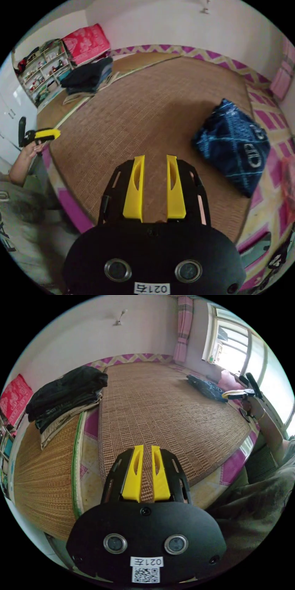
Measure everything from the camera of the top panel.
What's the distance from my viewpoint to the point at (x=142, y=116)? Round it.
Somewhere near 37 cm.

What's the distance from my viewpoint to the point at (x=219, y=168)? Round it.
Somewhere near 21 cm.

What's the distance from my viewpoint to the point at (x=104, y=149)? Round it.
Somewhere near 31 cm.

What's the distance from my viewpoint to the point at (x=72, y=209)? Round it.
Somewhere near 22 cm.

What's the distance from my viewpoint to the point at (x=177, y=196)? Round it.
Somewhere near 7 cm.

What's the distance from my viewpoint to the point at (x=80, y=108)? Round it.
Somewhere near 49 cm.

